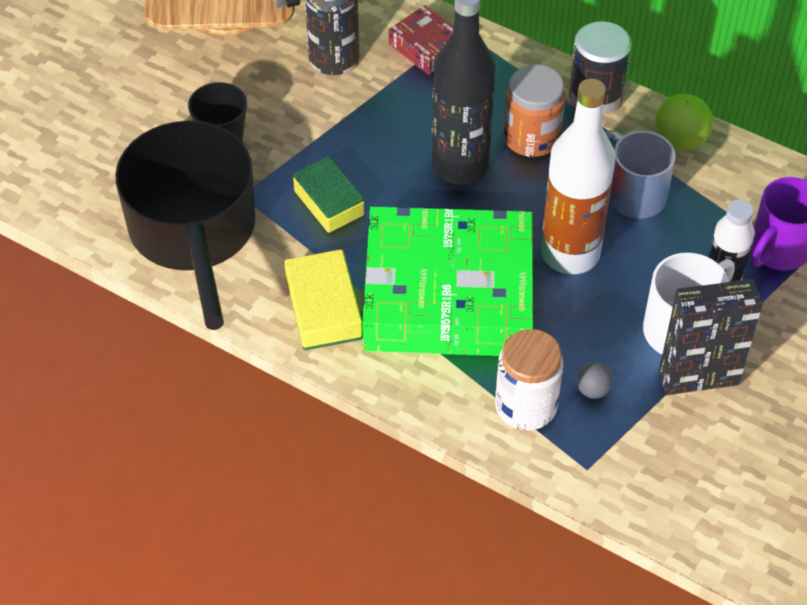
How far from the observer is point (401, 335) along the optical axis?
206.8cm

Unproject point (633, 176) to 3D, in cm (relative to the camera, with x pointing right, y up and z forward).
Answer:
(28.8, 15.8, 215.8)

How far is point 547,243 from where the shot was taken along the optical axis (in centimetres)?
214.8

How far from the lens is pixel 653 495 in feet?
6.507

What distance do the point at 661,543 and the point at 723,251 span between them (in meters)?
0.378

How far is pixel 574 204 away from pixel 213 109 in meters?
0.528

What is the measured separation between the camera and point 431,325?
205.0 cm

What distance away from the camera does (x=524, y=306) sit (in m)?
2.066

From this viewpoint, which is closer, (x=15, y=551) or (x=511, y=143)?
(x=511, y=143)

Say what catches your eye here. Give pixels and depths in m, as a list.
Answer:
- can (601, 61): 2.236 m
- box (421, 37): 2.366 m

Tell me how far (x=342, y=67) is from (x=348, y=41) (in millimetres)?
46

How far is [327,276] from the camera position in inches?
83.35

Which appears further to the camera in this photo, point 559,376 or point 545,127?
point 545,127

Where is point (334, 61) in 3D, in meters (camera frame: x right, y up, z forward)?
(-0.094, 0.327, 2.338)

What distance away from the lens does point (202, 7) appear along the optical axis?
2.302 m

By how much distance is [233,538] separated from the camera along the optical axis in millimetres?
2983

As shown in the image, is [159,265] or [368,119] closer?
[159,265]

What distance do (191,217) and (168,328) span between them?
105.1cm
